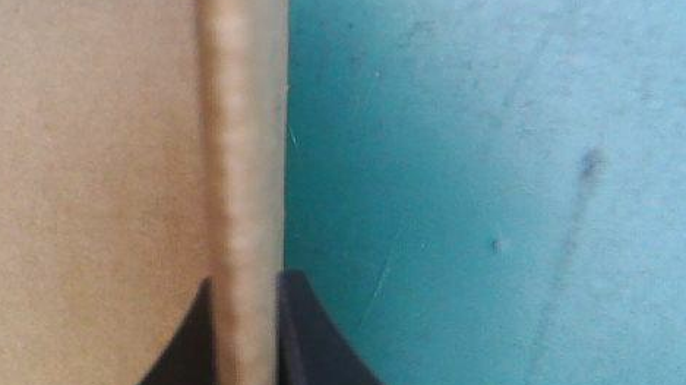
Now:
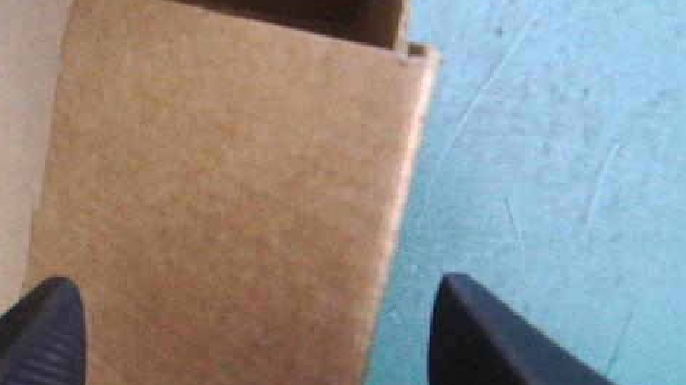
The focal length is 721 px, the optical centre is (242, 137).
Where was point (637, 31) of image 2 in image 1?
out of view
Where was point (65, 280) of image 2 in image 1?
on the gripper
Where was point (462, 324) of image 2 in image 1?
on the gripper
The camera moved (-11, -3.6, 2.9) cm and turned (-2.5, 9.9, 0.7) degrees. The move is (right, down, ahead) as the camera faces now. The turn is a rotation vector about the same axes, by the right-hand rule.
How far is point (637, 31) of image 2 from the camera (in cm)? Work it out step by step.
Match in image 1: out of view, so can't triangulate
Depth ≈ 21.6 cm
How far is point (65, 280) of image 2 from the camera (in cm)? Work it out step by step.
Match in image 1: it moves with the camera, so can't triangulate
Depth ≈ 11.6 cm
